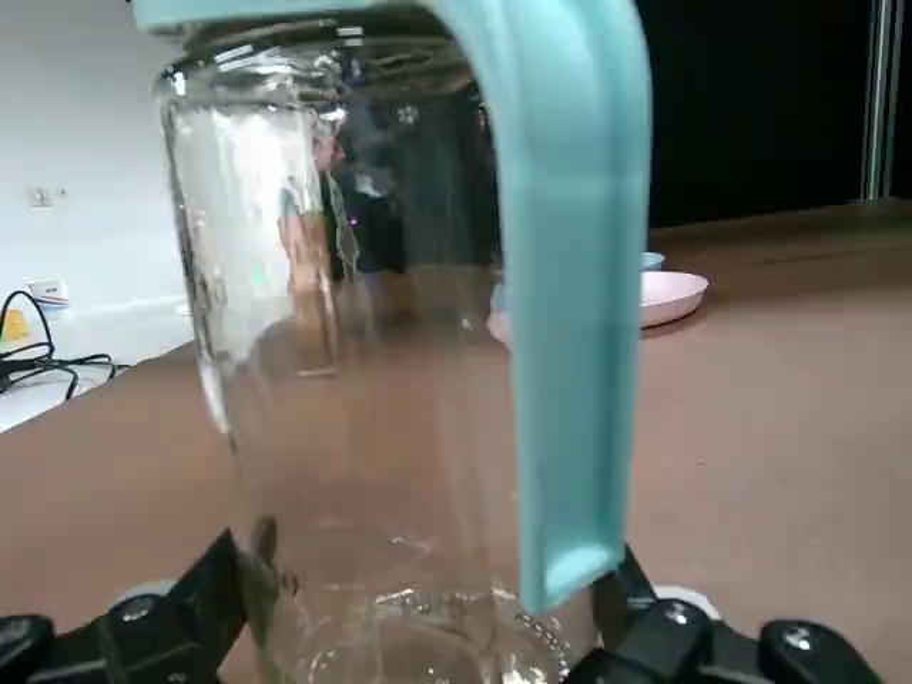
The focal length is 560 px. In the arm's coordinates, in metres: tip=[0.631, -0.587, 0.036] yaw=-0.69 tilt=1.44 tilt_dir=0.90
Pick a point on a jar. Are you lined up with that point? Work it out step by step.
Jar: pixel (355, 401)
Going straight down, the gripper lands at: (449, 633)
Offset right in the image ≈ -0.004 m
Offset up in the image ≈ -0.037 m, after correcting for the viewing angle (in raw pixels, the point is above the landing spot)
Image right, in the arm's axes = (cos(yaw), sin(yaw)) = (cos(-0.69), sin(-0.69)) = (0.771, -0.637)
Image up, in the arm's axes = (-sin(yaw), cos(yaw)) = (0.637, 0.771)
Move = offset right × image right + offset up × image up = -0.004 × (0.771, -0.637) + (-0.037) × (0.637, 0.771) = (-0.027, -0.026) m
Goal = tip + move = (0.631, -0.587) + (-0.027, -0.026) = (0.604, -0.613) m
Distance to move = √((-0.027)² + (-0.026)²) = 0.037 m
Lined up (within 0.02 m)? 0.037 ≥ 0.02, so no
